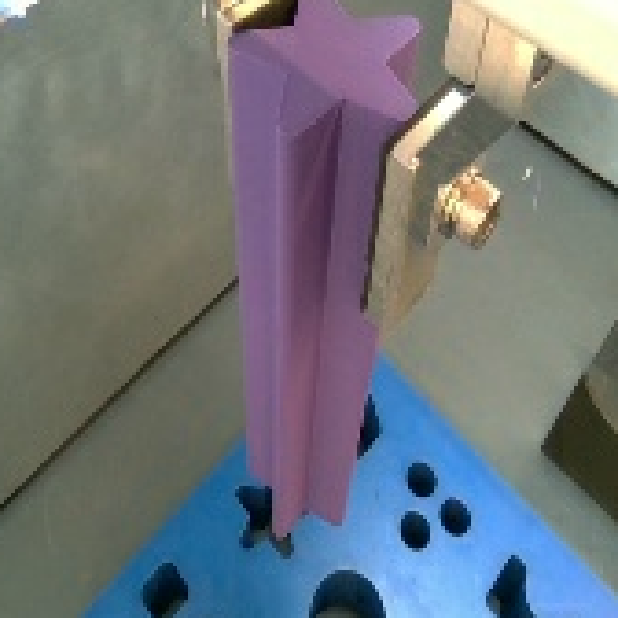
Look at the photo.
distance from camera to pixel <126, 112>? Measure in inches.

17.2 in

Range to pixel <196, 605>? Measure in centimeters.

32.0 cm

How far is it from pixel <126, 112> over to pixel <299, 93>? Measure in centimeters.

34.8 cm

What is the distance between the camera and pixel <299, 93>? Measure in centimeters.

12.6 cm

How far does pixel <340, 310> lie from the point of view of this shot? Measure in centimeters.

16.1 cm

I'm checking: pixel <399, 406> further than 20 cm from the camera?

Yes

